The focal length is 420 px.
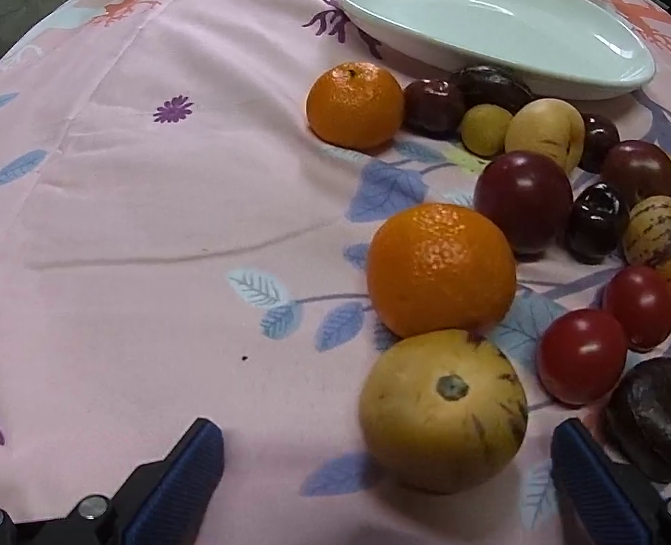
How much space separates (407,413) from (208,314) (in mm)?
84

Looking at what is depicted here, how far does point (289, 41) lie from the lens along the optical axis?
26.5 centimetres

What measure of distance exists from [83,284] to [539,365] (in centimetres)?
17.9

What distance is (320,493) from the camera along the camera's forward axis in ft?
0.335

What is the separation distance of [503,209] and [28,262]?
211mm

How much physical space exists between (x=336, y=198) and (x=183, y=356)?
0.087m

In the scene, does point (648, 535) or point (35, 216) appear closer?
point (648, 535)

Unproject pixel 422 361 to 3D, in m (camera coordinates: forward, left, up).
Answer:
(0.105, -0.022, -0.023)

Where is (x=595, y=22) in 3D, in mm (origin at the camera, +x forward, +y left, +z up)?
(278, -229, 240)

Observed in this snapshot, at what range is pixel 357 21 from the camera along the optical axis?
0.227m

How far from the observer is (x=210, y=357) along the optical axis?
137 mm

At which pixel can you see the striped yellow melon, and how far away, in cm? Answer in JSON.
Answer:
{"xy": [444, 409], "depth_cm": 9.5}

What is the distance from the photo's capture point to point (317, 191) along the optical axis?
6.85 inches

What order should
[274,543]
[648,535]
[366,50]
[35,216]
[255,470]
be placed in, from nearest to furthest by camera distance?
[648,535] → [274,543] → [255,470] → [35,216] → [366,50]

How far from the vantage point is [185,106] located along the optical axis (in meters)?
0.223

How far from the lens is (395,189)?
0.173 m

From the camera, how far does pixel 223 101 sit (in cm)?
22.2

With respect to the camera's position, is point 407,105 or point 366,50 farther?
point 366,50
